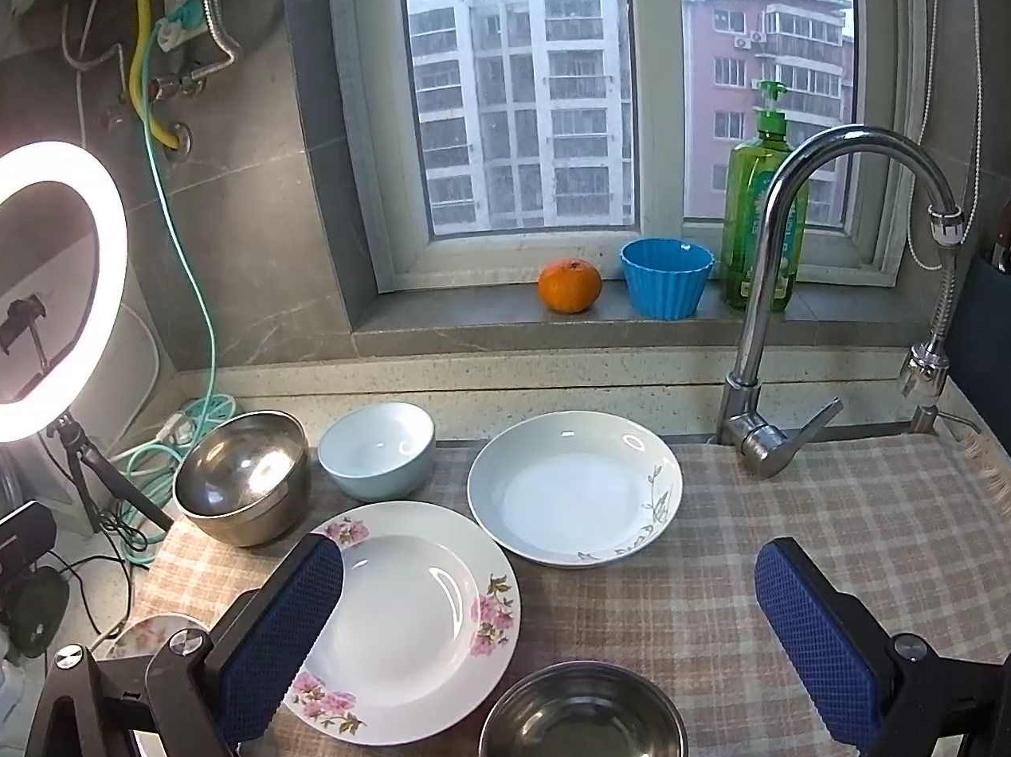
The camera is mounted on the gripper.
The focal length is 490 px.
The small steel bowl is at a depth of 24.0 cm.
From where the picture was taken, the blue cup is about 52.5 cm away.
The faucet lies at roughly 37.3 cm from the camera.
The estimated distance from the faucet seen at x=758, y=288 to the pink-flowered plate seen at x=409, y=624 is 38.1 cm.
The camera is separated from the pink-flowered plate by 33.0 cm.
